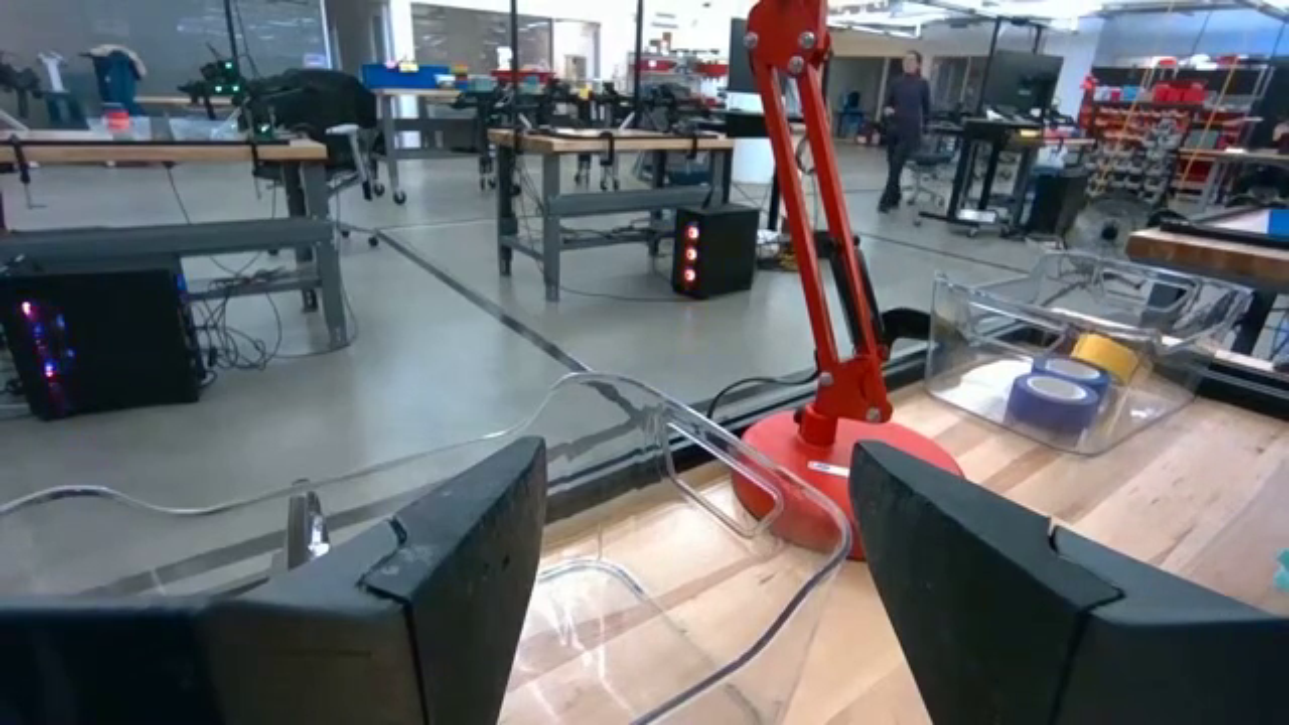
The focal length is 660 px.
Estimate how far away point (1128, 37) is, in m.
4.070
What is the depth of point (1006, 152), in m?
4.513
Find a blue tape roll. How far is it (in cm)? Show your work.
Position in the image: (1054, 403)
Opposite edges: (1045, 430), (1061, 378)
Size in pixels = √((1061 − 1045)² + (430 − 378)²) = 54 px
Actual size ≈ 4.5 cm
Distance = focal length × actual size ÷ size in pixels = 660 × 4.5 ÷ 54 = 55.0 cm
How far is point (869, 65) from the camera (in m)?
4.683
